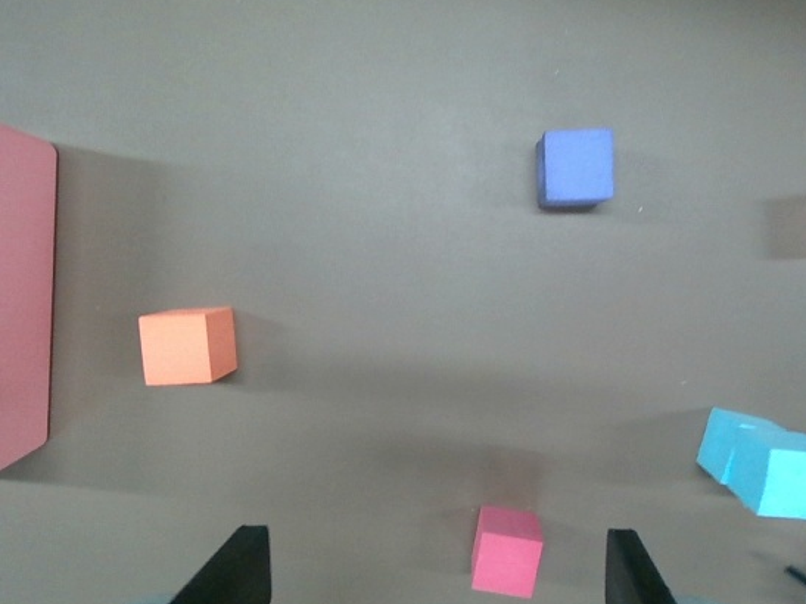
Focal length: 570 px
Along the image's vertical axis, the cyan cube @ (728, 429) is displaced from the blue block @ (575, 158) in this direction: down.
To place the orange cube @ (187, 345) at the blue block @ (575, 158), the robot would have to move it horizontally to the right in the image.
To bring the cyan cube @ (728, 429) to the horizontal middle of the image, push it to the left.
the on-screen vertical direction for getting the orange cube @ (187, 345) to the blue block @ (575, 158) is up
